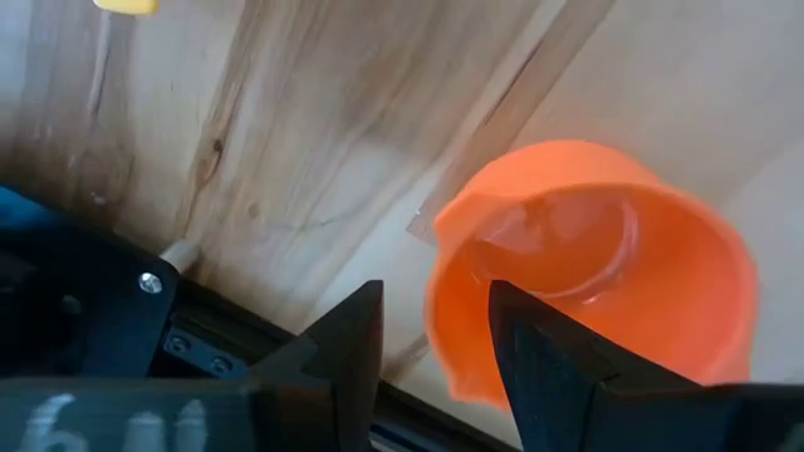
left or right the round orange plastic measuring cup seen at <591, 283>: right
